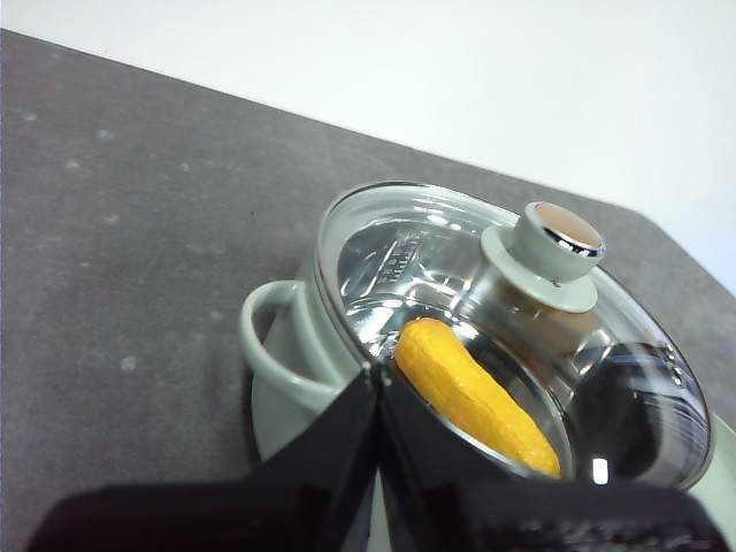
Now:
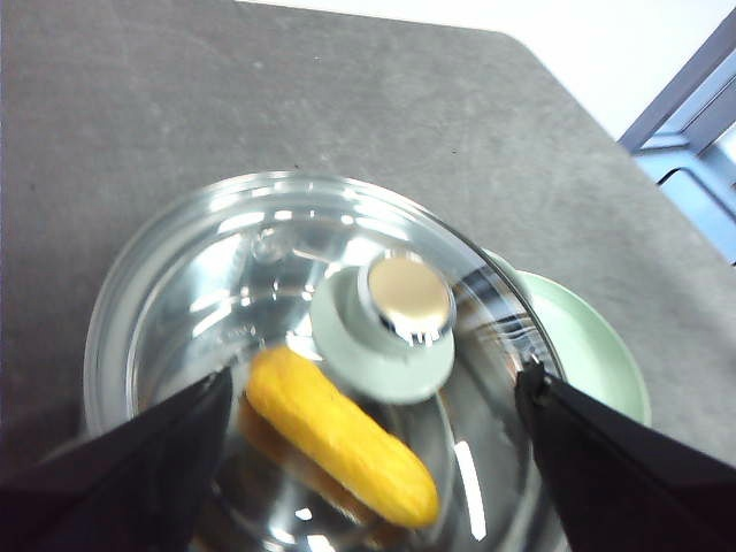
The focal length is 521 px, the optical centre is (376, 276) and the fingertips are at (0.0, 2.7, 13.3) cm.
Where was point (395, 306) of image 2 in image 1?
[557, 228]
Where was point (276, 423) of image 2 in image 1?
[418, 371]
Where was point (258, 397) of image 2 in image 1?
[409, 346]
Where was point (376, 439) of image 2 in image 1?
[505, 402]
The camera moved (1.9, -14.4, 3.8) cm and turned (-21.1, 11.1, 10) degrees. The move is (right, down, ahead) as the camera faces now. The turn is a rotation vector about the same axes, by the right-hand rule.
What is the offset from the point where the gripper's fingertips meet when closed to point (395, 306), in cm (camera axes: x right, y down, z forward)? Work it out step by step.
Match in image 1: (557, 228)
Lens distortion: small
Without the rotation = (557, 228) rotated by (21.1, -11.1, -10) degrees = (434, 0)
Parallax in y = 0 - 306 = -306 px
Pixels from centre = 0 - 276 = -276 px
Depth = (focal length * move down - pixels from centre * move ahead) / parallax = (521 * (-14.4) - (-276) * 3.8) / (-306) = (-7502.4 - (-1048.8)) / (-306) = -6453.6 / (-306) = 21.1 cm
Right of the camera = (x - centre x) * depth / focal length = (395 - 376) * 21.1 / 521 = 0.8 cm
Down from the camera = (y - centre y) * depth / focal length = (306 - 276) * 21.1 / 521 = 1.2 cm
Offset = (right, down, depth) - fingertips = (0.8, 1.2, 21.1) - (0.0, 2.7, 13.3) = (0.8, -1.5, 7.8) cm
Is that point where the fingertips would close? no
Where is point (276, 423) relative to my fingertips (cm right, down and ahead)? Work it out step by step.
Match in image 1: (418, 371)
Lens distortion: small
Without the rotation = (418, 371) rotated by (21.1, -11.1, -10) degrees = (315, 177)
Parallax in y = 177 - 423 = -246 px
Pixels from centre = 177 - 276 = -99 px
Depth = (focal length * move down - pixels from centre * move ahead) / parallax = (521 * (-14.4) - (-99) * 3.8) / (-246) = (-7502.4 - (-376.2)) / (-246) = -7126.2 / (-246) = 29.0 cm
Right of the camera = (x - centre x) * depth / focal length = (276 - 376) * 29.0 / 521 = -5.6 cm
Down from the camera = (y - centre y) * depth / focal length = (423 - 276) * 29.0 / 521 = 8.2 cm
Offset = (right, down, depth) - fingertips = (-5.6, 8.2, 29.0) - (0.0, 2.7, 13.3) = (-5.6, 5.5, 15.7) cm
Is that point where the fingertips would close? no
